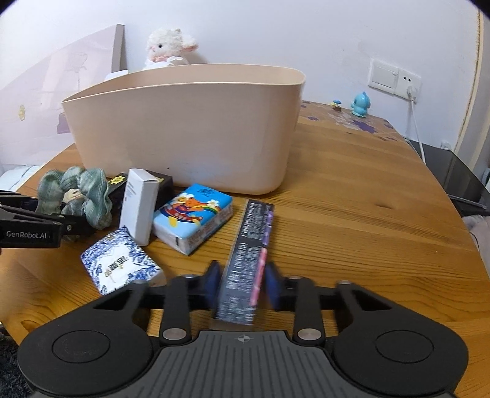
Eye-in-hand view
If the robot shifts sideways to the camera's left, does it go toward or away from the white box at (139, 201)?
Toward
If the camera wanted to lean toward the patterned pack at (121, 264), which way would it lean, right or left?
Left
